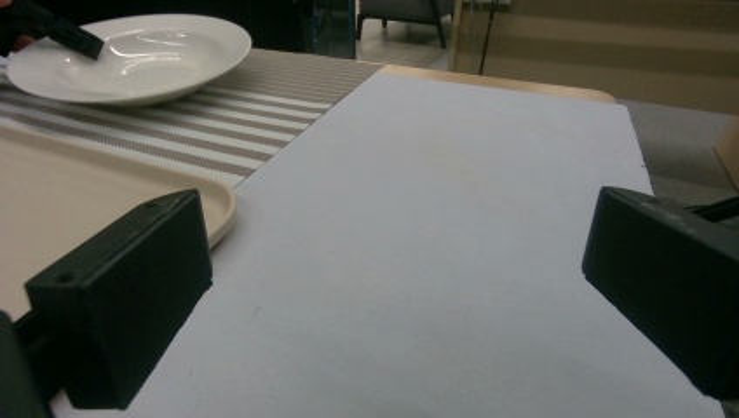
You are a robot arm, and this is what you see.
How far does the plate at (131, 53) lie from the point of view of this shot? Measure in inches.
That's 17.5 inches.
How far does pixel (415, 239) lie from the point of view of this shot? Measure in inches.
That's 8.2 inches.
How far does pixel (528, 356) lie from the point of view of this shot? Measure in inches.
That's 5.9 inches.
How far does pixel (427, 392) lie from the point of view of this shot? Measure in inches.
That's 5.5 inches.
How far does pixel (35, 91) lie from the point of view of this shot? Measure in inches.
That's 12.6 inches.
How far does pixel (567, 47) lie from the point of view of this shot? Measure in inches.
That's 51.8 inches.
